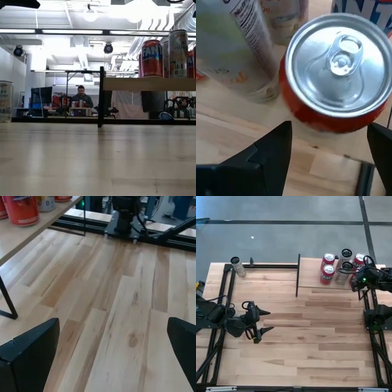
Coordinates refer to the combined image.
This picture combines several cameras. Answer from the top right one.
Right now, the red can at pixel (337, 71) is 0.039 meters from the gripper tips.
